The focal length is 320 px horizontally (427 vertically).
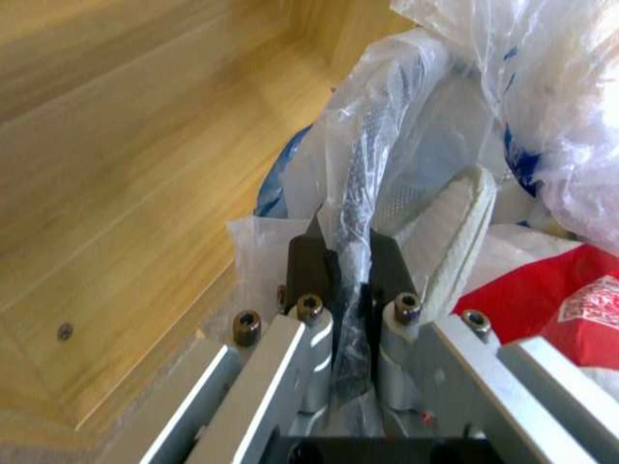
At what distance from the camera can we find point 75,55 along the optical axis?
446 millimetres

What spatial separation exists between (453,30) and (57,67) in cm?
51.8

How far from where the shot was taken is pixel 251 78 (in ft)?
1.751

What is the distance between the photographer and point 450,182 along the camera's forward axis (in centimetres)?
14.7

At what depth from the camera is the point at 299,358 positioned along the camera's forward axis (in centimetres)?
8.1

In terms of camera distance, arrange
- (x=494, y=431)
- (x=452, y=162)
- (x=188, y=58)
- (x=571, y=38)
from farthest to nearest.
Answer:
(x=188, y=58), (x=452, y=162), (x=571, y=38), (x=494, y=431)

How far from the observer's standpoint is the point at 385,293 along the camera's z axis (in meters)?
0.100

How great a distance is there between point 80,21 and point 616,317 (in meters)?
0.635

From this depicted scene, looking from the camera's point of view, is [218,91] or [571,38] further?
[218,91]

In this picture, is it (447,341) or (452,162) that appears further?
(452,162)

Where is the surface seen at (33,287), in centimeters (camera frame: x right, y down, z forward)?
(-29.3, 4.2, 33.1)

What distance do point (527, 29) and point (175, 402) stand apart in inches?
6.18

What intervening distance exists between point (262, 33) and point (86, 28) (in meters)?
0.279

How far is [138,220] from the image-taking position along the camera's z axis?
390 mm

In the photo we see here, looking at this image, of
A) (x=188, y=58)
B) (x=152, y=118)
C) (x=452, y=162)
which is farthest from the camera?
(x=188, y=58)

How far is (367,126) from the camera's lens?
0.409 ft

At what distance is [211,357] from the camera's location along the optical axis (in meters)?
0.079

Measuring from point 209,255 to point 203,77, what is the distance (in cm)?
23.8

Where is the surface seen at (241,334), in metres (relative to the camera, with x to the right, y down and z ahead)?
(-0.019, 0.021, 0.090)

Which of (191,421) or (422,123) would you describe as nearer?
(191,421)

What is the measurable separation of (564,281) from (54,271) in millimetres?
442

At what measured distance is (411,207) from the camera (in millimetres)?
153

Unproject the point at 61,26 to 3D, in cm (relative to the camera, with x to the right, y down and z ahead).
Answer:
(-36.2, -23.0, 45.5)
